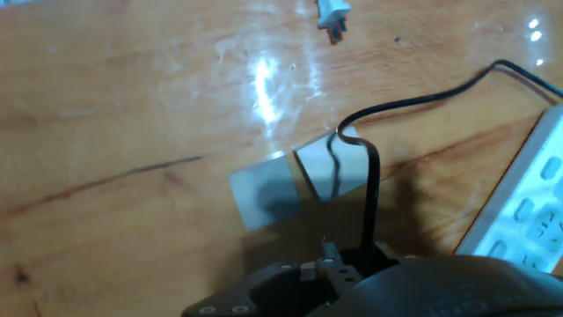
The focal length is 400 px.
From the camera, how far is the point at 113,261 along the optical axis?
1.194ft

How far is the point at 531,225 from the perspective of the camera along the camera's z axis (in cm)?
34.5

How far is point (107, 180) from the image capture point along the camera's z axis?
0.36m

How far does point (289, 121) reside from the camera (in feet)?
1.19

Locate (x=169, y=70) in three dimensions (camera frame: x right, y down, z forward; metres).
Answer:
(-0.106, -0.080, 0.357)

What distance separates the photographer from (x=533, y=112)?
0.37 meters

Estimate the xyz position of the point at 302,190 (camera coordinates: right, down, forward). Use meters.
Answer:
(0.013, 0.026, 0.340)

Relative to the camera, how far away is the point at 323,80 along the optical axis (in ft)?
1.19

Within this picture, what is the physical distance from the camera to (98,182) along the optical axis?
36.0cm

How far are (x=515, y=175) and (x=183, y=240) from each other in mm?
304

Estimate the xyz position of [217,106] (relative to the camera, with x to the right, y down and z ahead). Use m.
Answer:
(-0.063, -0.048, 0.361)

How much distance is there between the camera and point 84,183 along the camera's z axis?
0.36m

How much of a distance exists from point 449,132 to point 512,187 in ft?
0.23

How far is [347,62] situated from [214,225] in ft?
0.63

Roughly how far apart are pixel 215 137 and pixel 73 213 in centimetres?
14.4

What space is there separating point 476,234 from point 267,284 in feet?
0.97

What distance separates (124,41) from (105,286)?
0.22 m

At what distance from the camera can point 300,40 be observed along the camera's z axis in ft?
1.18
